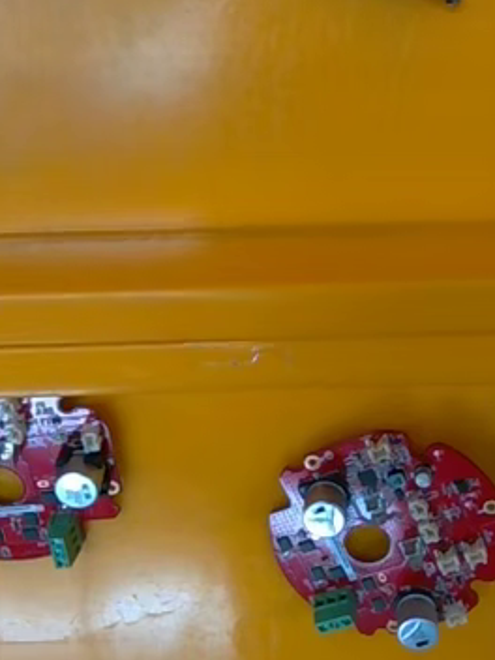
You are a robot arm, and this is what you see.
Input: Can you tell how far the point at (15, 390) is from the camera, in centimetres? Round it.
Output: 21 cm.
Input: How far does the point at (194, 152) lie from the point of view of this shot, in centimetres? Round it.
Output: 25 cm.
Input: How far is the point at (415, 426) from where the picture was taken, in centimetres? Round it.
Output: 28 cm.
